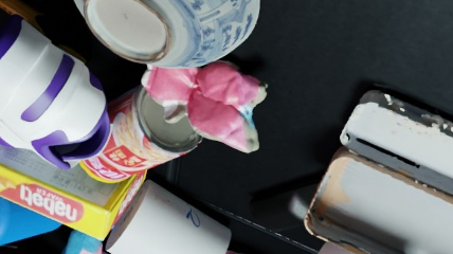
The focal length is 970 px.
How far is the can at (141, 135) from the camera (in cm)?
82.2
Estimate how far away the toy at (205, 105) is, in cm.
74.7
